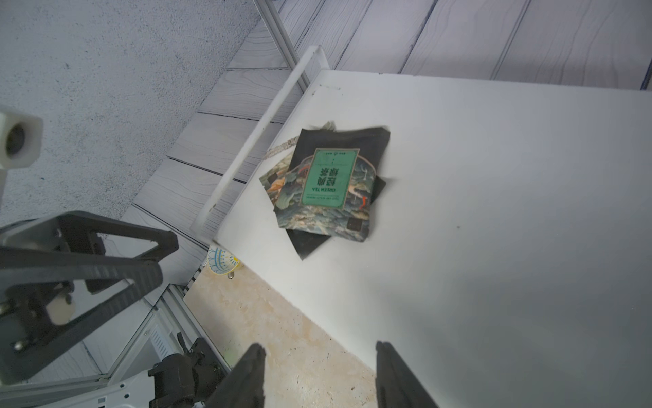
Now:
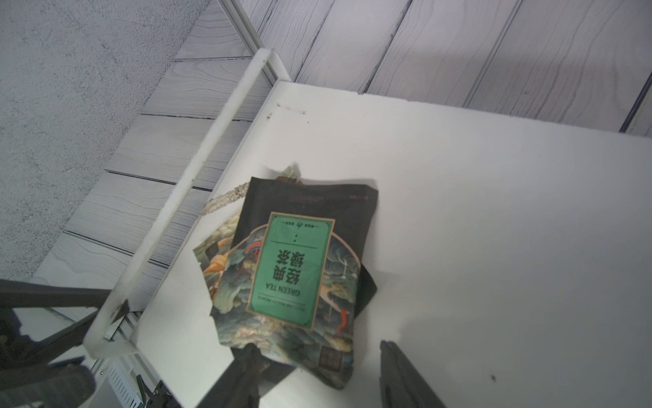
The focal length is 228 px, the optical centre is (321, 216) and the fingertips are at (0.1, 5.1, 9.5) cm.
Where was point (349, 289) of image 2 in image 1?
[368, 185]
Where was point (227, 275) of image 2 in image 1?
[285, 188]
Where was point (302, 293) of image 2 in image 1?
[337, 190]
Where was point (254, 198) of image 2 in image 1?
[304, 142]
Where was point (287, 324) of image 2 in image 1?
[327, 208]
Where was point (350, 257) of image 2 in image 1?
[370, 168]
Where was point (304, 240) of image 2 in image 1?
[339, 161]
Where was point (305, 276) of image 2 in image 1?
[339, 180]
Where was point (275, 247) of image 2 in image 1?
[318, 167]
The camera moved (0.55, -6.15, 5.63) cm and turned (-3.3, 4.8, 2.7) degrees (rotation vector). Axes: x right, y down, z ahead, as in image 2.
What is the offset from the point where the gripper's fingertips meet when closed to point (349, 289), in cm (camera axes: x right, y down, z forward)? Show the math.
Match in image 1: (368, 185)
Lens distortion: small
Without the rotation = (368, 185) rotated by (3.3, -4.8, -2.7) degrees = (347, 170)
Parallax in y = 170 − 289 = -119 px
Pixels from centre = 170 − 216 = -46 px
Depth = (focal length × move down − pixels from centre × move ahead) / parallax = (228 × (-6.15) − (-46) × 5.63) / (-119) = (-1402.2 − (-258.98)) / (-119) = -1143.22 / (-119) = 9.6 cm
Right of the camera ≈ 1.2 cm
Down from the camera ≈ 2.8 cm
From the fingertips = (right, down, depth) − fingertips = (1.2, 2.8, 9.6) − (0.1, 5.1, 9.5) = (1.1, -2.3, 0.1) cm
Is that point where the fingertips would close? no
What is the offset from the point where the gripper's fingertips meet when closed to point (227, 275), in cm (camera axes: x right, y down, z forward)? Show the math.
Match in image 1: (285, 188)
Lens distortion: small
Without the rotation = (285, 188) rotated by (3.3, -4.8, -2.7) degrees = (263, 176)
Parallax in y = 176 − 275 = -99 px
Pixels from centre = 176 − 216 = -40 px
Depth = (focal length × move down − pixels from centre × move ahead) / parallax = (228 × (-6.15) − (-40) × 5.63) / (-99) = (-1402.2 − (-225.2)) / (-99) = -1177 / (-99) = 11.9 cm
Right of the camera ≈ -4.9 cm
Down from the camera ≈ 2.9 cm
From the fingertips = (right, down, depth) − fingertips = (-4.9, 2.9, 11.9) − (0.1, 5.1, 9.5) = (-5.0, -2.2, 2.4) cm
Is that point where the fingertips would close? no
